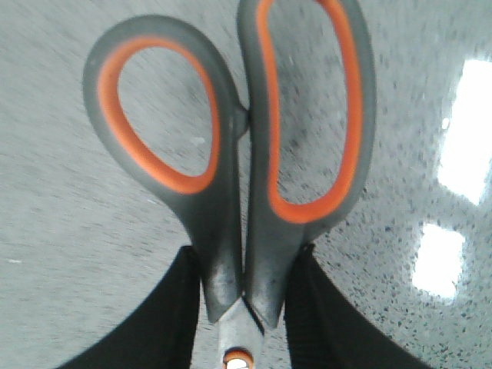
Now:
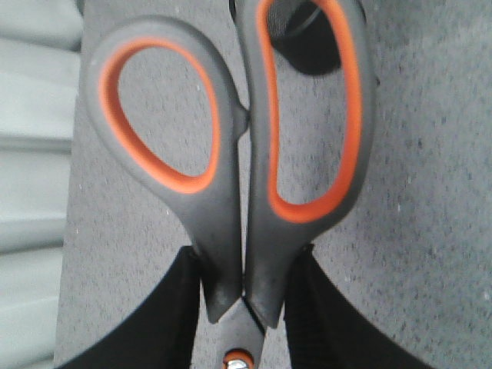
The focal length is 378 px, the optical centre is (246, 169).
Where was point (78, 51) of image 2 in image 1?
out of view
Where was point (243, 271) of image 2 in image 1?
moved
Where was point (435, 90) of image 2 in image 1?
out of view
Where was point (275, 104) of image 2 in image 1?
moved
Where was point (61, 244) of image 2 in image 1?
out of view
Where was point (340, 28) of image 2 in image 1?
moved
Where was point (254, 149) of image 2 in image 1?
moved
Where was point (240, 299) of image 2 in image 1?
moved
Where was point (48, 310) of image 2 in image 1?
out of view
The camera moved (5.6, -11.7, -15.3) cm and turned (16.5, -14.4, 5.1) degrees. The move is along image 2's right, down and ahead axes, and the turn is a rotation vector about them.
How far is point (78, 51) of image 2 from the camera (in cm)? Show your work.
Same point in image 1: out of view, so can't triangulate
Depth by eye ≈ 58.7 cm
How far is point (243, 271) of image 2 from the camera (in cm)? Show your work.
Same point in image 1: it moved, so can't triangulate
Depth by eye ≈ 11.8 cm
